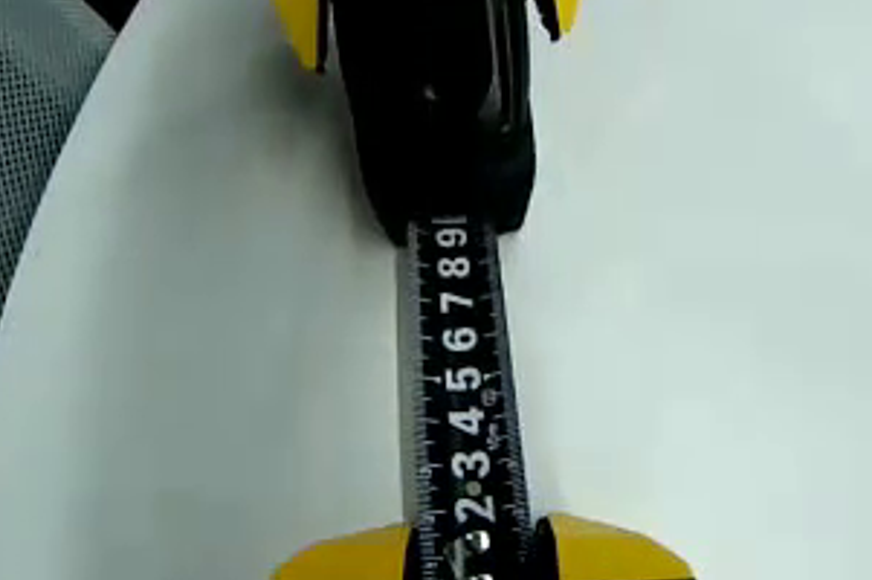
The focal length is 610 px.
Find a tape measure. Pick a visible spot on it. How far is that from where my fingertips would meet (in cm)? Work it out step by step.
Where the fingertips would meet: pixel (505, 516), depth: about 12.5 cm
Tape measure: pixel (473, 520), depth: about 11.8 cm
Ahead = object depth - fingertip depth = 11.8 - 12.5 = -0.7 cm
Right of the fingertips: about -0.7 cm
Down from the fingertips: about -0.3 cm
Total distance = sqrt(ahead^2 + right^2 + down^2) = sqrt((-0.7)^2 + (-0.7)^2 + (-0.3)^2) = 1.0 cm
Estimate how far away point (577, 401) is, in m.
0.14
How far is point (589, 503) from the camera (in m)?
0.13
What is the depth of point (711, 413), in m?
0.14
